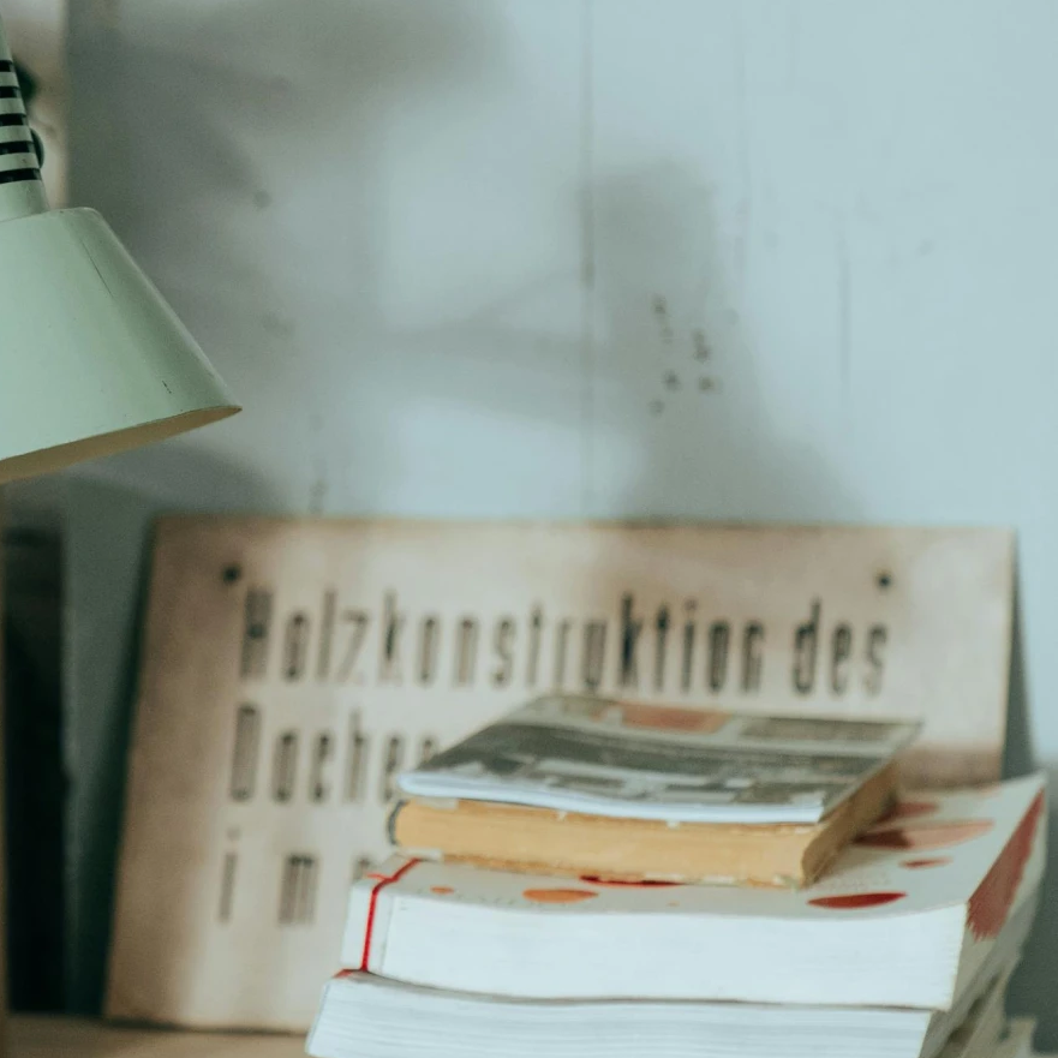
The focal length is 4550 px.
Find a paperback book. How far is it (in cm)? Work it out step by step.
Location: (641, 1034)
Endpoints: (309, 1039), (1014, 966)
Size in the image = sqrt((1014 - 309)^2 + (1039 - 966)^2) = 709 px
True size: about 21.6 cm
Distance = focal length * true size / size in the image = 4550 * 21.6 / 709 = 138.6 cm
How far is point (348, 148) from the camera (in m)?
1.724
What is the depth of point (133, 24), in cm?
174.8
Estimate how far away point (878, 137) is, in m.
1.659
